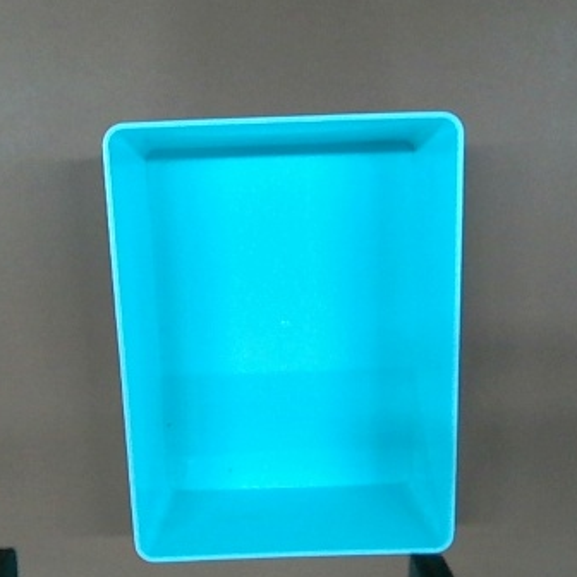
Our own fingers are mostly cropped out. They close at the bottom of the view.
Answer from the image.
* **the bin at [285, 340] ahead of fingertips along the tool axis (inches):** 16
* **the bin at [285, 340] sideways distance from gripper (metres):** right: 0.03
